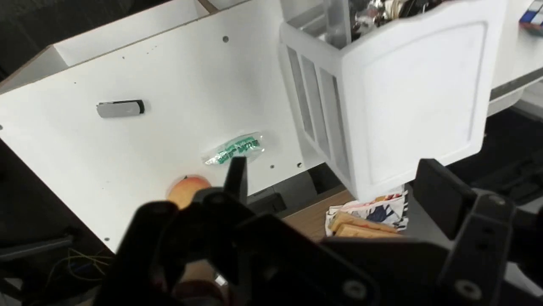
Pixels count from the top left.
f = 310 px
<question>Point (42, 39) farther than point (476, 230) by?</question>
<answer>Approximately 94.4 cm</answer>
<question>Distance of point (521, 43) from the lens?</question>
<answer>Approximately 53.5 cm</answer>
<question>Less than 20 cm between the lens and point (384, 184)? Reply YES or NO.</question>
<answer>NO</answer>
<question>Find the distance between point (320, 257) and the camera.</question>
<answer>Approximately 7.6 cm</answer>
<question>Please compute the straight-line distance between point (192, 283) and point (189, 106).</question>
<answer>Approximately 46.5 cm</answer>
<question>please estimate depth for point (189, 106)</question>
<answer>Approximately 43.4 cm</answer>
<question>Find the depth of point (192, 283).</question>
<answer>Approximately 71.5 cm</answer>
